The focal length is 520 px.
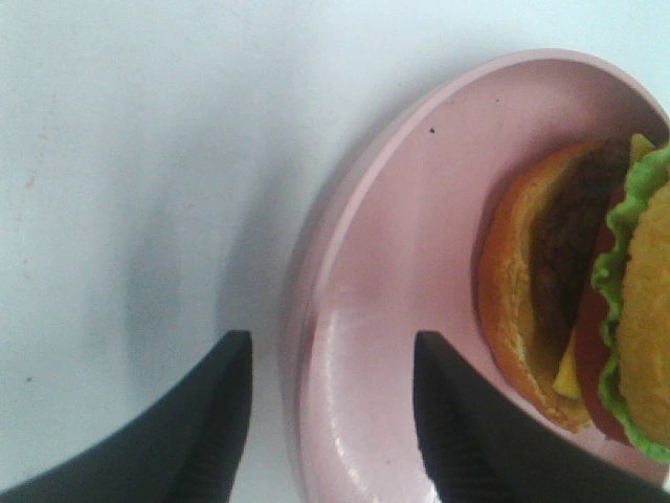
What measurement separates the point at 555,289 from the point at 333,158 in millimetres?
83

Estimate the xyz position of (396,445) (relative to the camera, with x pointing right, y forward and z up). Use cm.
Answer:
(2.1, 18.3, -7.5)

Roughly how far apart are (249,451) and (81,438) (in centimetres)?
4.7

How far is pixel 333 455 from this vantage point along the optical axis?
170 millimetres

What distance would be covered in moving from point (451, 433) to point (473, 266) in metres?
0.102

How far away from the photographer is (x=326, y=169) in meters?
0.162

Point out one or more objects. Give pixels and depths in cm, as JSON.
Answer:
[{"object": "burger", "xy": [586, 303], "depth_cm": 15.6}, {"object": "pink plate", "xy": [398, 262], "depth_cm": 17.4}]

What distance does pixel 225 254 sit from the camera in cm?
14.6

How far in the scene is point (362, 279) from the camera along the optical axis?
0.547 ft

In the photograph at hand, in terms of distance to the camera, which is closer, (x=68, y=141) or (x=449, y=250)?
(x=68, y=141)

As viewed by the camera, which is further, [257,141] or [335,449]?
[335,449]

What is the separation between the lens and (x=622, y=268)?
146 mm

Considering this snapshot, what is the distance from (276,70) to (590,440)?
0.197m

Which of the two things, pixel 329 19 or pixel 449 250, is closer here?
pixel 329 19

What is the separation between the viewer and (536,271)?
0.565 feet

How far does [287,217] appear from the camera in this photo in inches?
6.13

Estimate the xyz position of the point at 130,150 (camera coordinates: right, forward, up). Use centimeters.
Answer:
(-5.1, 13.1, 2.0)

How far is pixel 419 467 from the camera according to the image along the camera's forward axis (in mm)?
190
